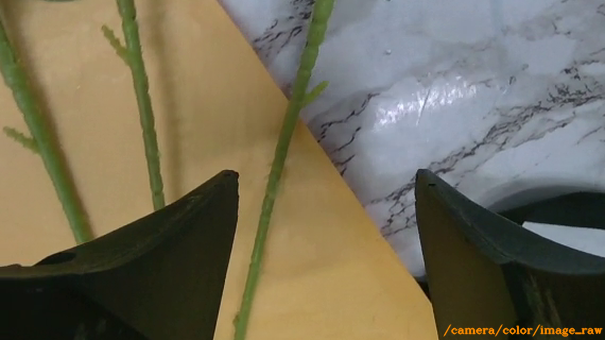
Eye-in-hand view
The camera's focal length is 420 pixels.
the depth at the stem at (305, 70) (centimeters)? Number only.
16.8
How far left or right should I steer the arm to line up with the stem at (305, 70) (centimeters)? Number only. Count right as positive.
-0.8
